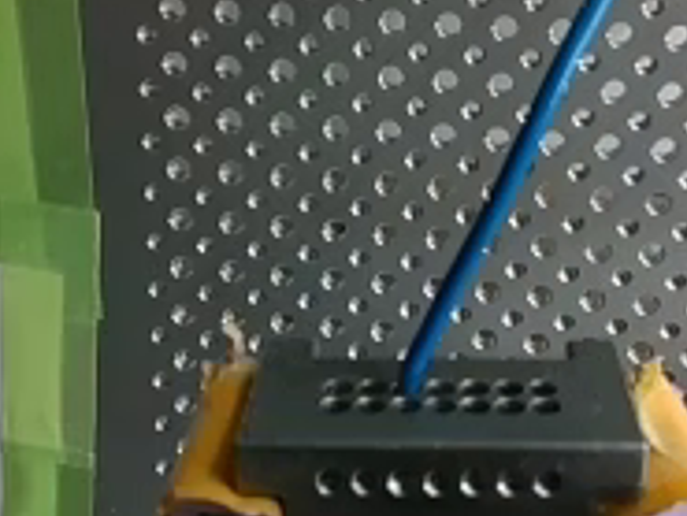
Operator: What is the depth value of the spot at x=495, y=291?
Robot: 16.7 in.
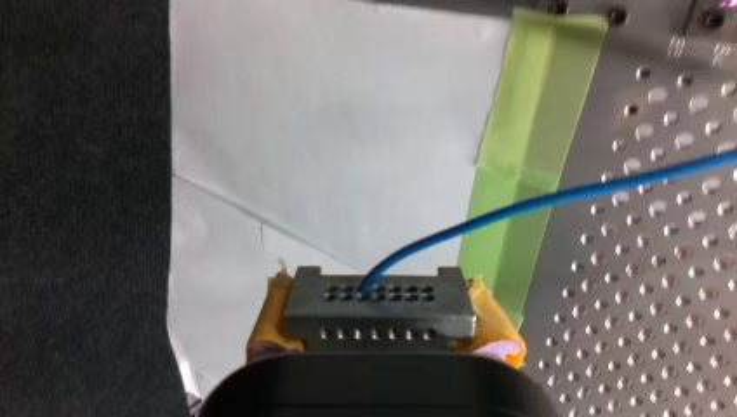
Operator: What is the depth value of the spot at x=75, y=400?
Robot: 20.3 in.
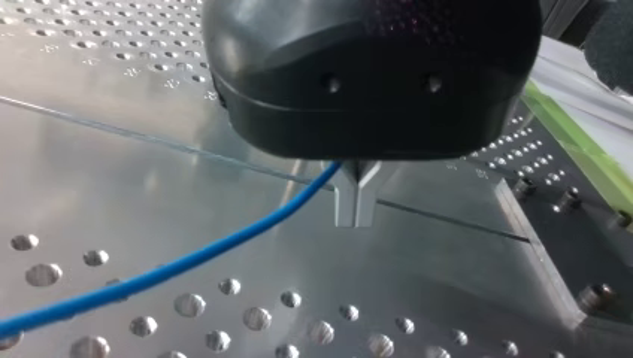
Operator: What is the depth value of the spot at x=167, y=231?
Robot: 6.0 in.
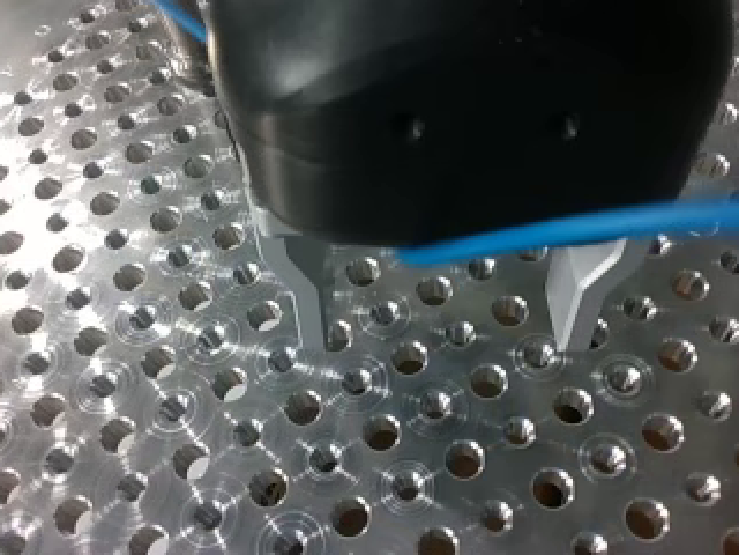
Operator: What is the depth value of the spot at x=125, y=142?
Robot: 8.7 in.
